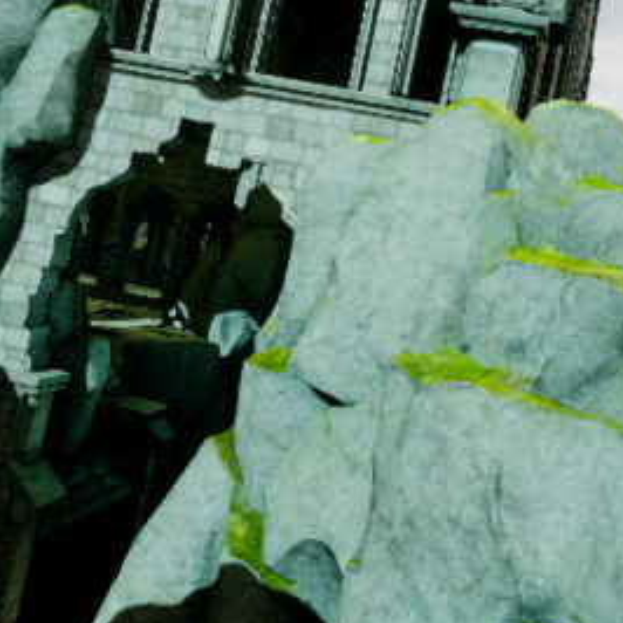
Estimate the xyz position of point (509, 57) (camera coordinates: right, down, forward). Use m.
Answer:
(2.36, -3.04, 8.42)

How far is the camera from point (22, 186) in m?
16.2

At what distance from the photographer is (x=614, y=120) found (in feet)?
26.2

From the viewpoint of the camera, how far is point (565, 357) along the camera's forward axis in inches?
248

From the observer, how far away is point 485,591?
599 centimetres

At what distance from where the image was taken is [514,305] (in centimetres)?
675

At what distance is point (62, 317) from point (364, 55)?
8.49 meters

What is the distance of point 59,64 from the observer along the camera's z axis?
14.9 metres

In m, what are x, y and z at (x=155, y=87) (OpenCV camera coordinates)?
(-2.89, -4.44, 15.31)

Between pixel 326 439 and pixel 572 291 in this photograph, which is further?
pixel 326 439

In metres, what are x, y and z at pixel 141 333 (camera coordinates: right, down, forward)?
(-4.94, 0.53, 25.46)

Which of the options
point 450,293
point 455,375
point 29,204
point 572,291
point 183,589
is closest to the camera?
point 572,291

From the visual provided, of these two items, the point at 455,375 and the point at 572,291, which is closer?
the point at 572,291

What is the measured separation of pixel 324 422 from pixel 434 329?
179 centimetres

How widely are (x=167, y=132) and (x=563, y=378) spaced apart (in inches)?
433

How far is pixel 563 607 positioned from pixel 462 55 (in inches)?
244

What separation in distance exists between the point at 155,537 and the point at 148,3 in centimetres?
1066

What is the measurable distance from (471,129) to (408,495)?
12.7 feet

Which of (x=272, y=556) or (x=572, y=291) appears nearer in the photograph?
(x=572, y=291)

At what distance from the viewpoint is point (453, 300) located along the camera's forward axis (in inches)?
298

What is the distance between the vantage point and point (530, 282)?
6613 millimetres

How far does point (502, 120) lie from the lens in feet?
26.2

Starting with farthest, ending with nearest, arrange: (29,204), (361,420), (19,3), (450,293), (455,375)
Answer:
(29,204) > (19,3) > (361,420) > (450,293) > (455,375)
